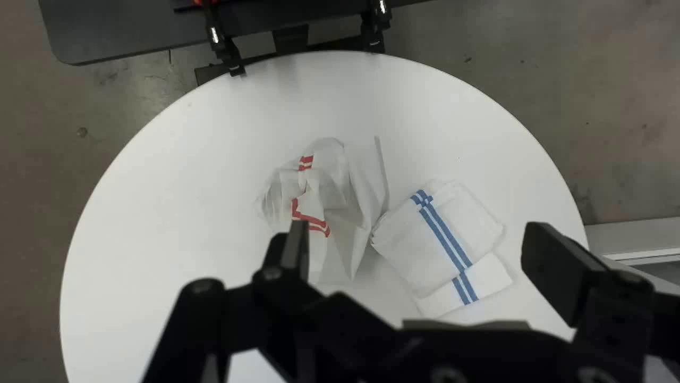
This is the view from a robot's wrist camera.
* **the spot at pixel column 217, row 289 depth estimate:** 10.7 cm
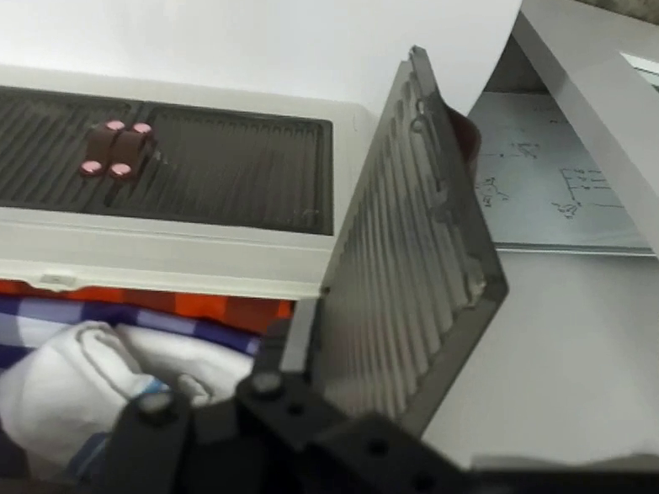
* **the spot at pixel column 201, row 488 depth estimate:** 11.2 cm
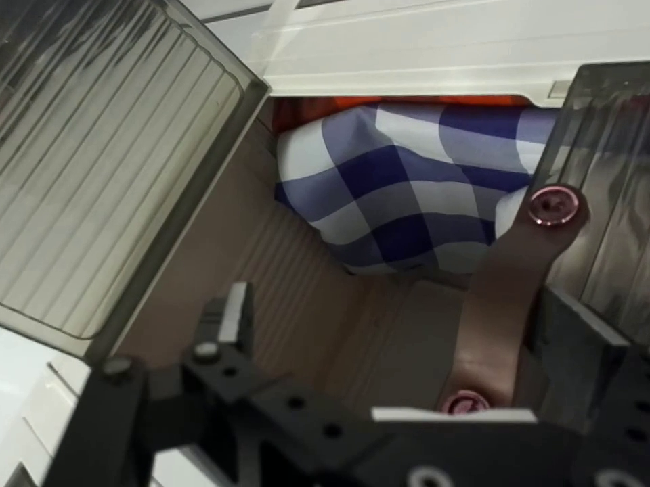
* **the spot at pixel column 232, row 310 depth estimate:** 13.7 cm
